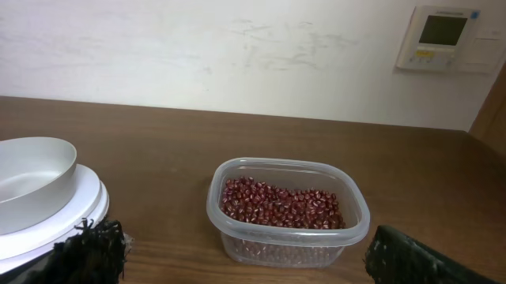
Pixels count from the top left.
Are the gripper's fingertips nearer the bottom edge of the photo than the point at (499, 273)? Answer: No.
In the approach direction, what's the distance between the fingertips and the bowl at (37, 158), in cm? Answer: In the pointing direction, the distance still to close between the jaws and the bowl at (37, 158) is 19.3 centimetres.
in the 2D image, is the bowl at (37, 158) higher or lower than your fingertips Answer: The bowl at (37, 158) is higher in the 2D image.
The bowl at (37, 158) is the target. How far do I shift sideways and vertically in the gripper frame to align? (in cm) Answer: The alignment correction needed for the bowl at (37, 158) in gripper coordinates is 25.5 centimetres to the left and 7.2 centimetres down.
